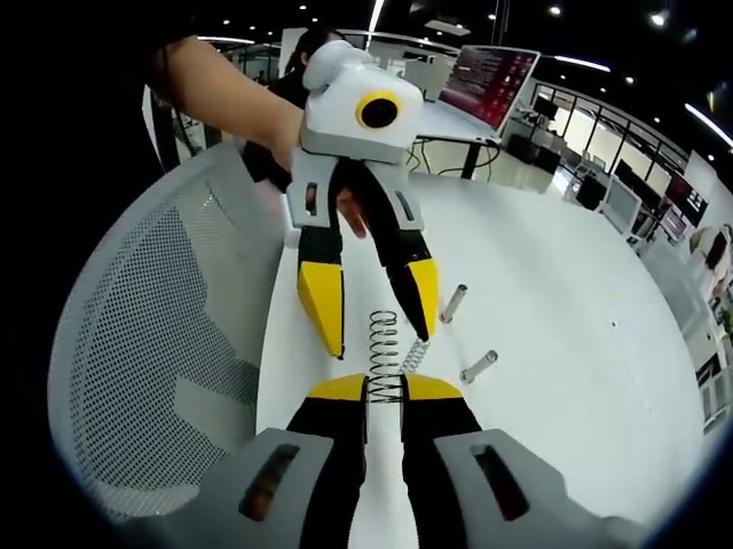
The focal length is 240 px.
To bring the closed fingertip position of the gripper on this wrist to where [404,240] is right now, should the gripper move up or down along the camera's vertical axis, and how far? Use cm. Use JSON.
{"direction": "up", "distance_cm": 8.0}

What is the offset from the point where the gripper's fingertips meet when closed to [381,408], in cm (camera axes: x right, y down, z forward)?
(0.1, 6.8, 7.5)

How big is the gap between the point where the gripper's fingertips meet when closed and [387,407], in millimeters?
102

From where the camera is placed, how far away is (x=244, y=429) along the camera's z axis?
0.186m

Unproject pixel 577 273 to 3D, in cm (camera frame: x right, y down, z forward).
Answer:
(42.6, 0.8, 38.5)

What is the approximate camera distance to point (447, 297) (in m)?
0.305

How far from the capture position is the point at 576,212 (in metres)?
0.639

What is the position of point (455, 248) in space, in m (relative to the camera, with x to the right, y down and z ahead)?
(0.127, -0.035, 0.378)

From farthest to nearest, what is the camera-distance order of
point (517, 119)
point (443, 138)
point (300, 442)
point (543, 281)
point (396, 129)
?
point (517, 119)
point (443, 138)
point (543, 281)
point (396, 129)
point (300, 442)

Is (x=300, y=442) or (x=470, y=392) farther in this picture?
(x=470, y=392)

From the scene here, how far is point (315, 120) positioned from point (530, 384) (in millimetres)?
331

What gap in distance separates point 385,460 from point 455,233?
1.179 ft

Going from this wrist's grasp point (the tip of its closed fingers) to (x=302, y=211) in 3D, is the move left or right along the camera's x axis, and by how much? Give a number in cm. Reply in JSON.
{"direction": "left", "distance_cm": 4.6}

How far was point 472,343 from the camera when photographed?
26.0cm

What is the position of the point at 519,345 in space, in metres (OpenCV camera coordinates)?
(0.181, 0.096, 0.260)

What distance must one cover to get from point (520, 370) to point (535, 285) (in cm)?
16.8

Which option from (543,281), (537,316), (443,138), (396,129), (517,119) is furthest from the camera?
(517,119)

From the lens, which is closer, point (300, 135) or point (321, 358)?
point (300, 135)

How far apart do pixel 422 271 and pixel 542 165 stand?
5.429 meters

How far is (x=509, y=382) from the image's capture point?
0.225m

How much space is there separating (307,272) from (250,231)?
0.214 metres

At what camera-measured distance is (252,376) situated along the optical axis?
8.96 inches

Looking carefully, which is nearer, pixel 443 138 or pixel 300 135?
pixel 300 135

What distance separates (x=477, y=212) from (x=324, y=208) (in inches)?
16.91

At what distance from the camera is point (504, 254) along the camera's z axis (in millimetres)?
386

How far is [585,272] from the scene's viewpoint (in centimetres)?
39.2

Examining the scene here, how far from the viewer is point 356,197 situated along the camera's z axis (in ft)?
0.582
